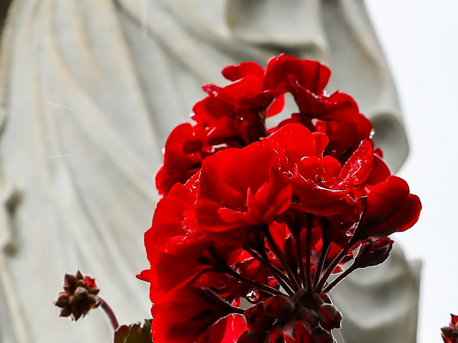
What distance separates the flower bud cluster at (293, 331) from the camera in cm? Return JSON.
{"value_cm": 44.9}

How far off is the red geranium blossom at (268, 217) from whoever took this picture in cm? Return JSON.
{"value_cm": 46.1}

